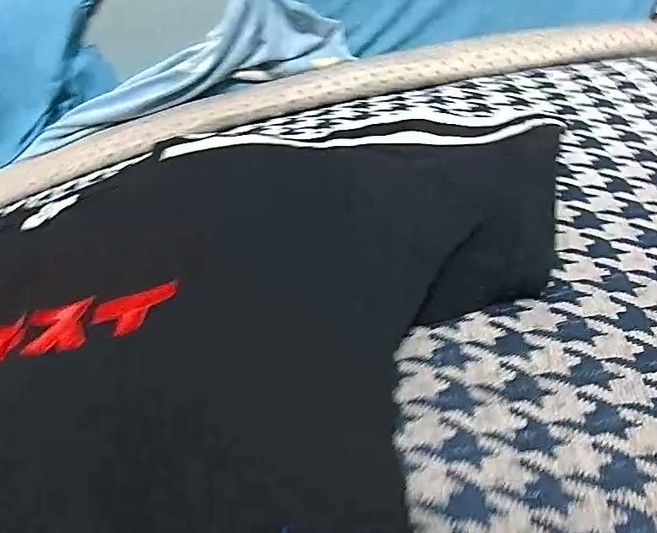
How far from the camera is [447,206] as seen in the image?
0.295 metres

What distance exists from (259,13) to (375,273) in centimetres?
27.8

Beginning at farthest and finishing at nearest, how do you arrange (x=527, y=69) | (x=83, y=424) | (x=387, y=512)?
1. (x=527, y=69)
2. (x=83, y=424)
3. (x=387, y=512)

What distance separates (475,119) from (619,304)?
164mm

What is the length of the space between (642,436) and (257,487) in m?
0.131

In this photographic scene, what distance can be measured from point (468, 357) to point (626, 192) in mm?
133

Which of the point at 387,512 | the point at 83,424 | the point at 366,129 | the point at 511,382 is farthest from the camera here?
the point at 366,129

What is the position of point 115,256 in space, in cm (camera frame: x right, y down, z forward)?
(-12.2, -0.9, 34.9)

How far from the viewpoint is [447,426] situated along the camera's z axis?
0.209m

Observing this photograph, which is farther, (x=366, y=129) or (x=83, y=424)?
(x=366, y=129)

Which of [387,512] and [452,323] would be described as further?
[452,323]

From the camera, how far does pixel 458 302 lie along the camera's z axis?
0.252m

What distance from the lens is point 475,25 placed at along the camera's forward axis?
0.461 meters

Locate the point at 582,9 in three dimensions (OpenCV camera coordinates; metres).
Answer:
(0.199, -0.215, 0.448)

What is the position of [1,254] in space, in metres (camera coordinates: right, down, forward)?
(-0.222, -0.017, 0.391)

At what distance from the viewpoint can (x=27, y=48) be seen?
475mm

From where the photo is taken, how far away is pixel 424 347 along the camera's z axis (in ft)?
0.806

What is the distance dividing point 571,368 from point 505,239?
6.9cm

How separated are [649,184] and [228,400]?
23.0 centimetres

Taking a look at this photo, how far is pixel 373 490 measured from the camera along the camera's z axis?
0.188 metres

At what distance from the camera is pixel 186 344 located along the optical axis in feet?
0.897

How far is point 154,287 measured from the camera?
1.034 feet

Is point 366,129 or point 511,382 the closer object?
point 511,382
